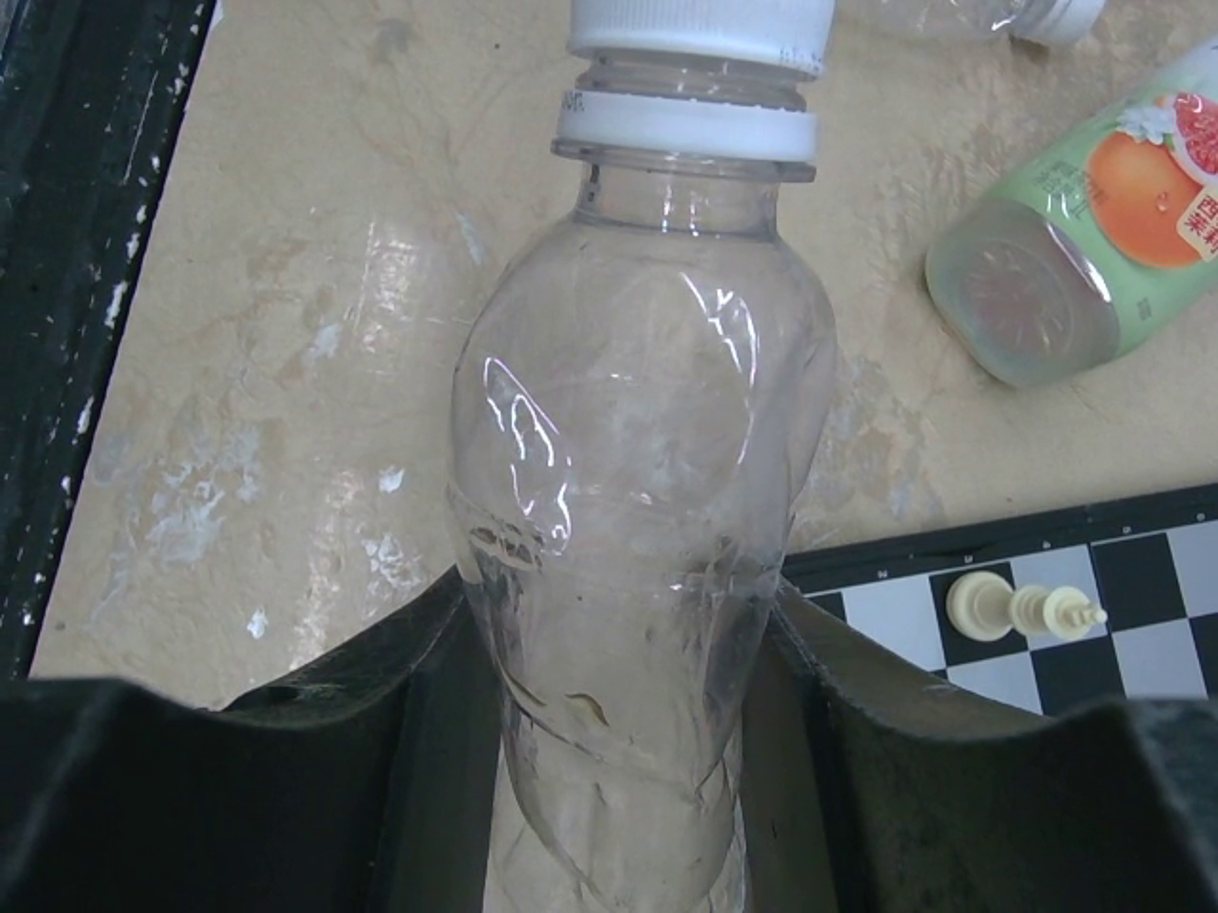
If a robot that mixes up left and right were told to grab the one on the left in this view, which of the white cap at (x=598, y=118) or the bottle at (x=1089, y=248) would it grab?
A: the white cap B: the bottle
B

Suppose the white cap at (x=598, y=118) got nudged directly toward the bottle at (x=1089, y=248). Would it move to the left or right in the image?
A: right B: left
A

